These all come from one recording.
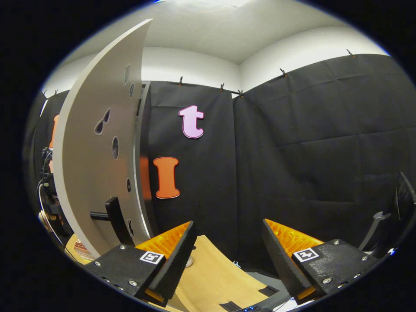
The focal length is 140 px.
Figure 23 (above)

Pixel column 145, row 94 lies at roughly 6.6 inches from the camera.
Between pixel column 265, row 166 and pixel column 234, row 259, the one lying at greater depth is pixel column 234, row 259.
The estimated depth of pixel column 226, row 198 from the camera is 18.8 inches.
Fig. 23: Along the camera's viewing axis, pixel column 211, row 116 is 18.2 inches out.
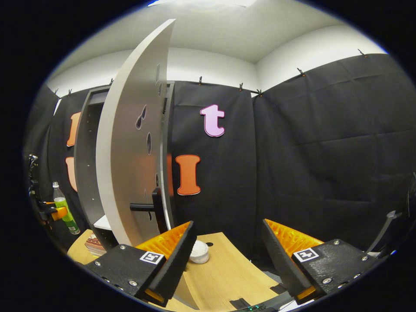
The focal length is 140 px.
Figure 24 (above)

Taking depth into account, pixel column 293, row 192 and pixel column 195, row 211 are 12.3 inches apart.
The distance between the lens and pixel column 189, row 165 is 16.0 inches.
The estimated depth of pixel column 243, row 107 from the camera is 18.8 inches.
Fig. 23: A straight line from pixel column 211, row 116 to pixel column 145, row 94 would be 12.5 inches long.
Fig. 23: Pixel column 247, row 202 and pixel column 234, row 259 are 15.2 inches apart.
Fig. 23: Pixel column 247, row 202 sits 17.7 inches from the camera.
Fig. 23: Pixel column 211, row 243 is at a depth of 13.1 inches.
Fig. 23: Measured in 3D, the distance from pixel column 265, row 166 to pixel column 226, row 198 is 7.9 inches.
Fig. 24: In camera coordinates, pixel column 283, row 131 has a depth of 14.8 inches.
